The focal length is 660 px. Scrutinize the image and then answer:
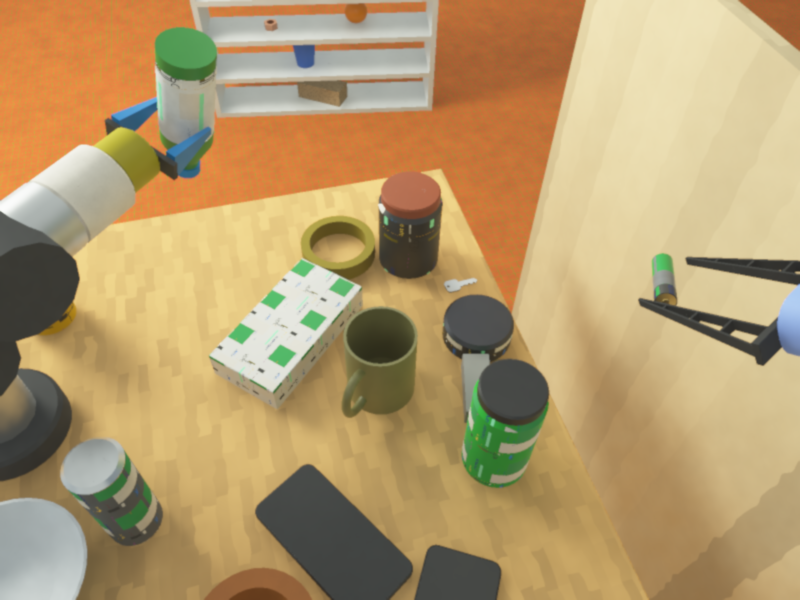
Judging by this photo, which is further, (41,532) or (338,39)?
(338,39)

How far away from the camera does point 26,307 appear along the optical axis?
55.3 cm

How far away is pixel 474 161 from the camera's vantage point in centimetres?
215.6

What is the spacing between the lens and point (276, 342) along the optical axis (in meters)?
0.76

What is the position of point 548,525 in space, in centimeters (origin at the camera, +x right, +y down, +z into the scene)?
(15.1, 22.9, 67.3)

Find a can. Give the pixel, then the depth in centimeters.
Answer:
[112, 490], 56.4 centimeters

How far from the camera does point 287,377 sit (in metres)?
0.74

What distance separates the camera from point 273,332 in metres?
0.77

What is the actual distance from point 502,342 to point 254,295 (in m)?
0.32

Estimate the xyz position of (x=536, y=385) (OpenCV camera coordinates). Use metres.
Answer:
(0.125, 0.078, 0.605)

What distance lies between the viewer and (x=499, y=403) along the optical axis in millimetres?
593

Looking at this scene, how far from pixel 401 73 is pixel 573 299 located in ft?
4.50

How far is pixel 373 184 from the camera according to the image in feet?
3.27

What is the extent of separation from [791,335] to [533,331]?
856mm

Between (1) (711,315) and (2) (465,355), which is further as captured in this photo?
(2) (465,355)

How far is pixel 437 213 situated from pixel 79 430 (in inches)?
18.79

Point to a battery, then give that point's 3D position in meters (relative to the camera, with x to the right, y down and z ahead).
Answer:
(664, 279), at (0.224, -0.017, 0.560)

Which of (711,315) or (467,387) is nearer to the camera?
(711,315)

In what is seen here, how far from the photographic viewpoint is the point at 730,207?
690 millimetres
